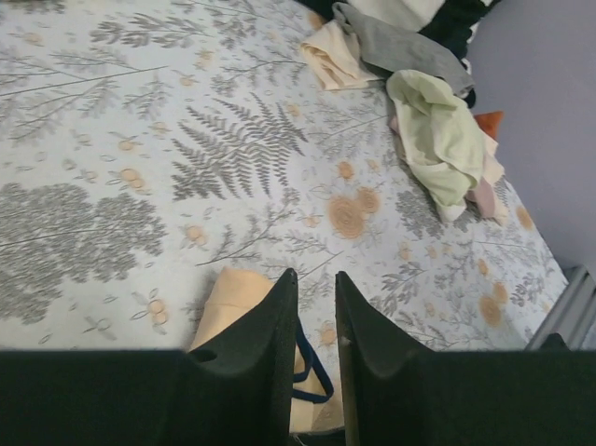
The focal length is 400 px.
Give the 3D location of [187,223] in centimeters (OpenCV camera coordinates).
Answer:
(-8.0, 0.1, 29.9)

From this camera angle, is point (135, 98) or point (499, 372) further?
point (135, 98)

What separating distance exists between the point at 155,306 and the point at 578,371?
0.26 m

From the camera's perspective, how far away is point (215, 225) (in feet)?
1.02

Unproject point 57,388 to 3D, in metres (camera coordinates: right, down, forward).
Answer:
(-0.020, 0.014, 0.033)

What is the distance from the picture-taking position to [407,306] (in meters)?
0.39

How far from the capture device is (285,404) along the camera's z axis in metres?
0.11

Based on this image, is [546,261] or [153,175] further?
[546,261]

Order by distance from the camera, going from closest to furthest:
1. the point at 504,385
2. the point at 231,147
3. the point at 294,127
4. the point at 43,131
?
the point at 504,385 < the point at 43,131 < the point at 231,147 < the point at 294,127

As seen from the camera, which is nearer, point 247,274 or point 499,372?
point 499,372

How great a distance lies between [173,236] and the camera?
0.948ft

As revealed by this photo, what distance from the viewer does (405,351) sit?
0.249 feet

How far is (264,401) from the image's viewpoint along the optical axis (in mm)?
69

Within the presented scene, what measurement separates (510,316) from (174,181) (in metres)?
0.42

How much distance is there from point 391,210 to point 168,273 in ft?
0.81

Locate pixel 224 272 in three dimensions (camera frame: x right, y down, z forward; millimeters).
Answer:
(-50, 34, 280)

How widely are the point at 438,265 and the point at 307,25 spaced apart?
32.2 cm

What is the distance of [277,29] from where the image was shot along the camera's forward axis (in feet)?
1.46

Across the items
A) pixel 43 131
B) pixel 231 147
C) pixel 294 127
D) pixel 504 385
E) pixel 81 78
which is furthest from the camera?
pixel 294 127

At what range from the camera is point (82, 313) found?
0.790 ft

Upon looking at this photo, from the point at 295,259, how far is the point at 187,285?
0.10 m

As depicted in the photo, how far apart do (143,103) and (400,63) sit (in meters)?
0.31

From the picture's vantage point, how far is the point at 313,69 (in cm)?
45.1
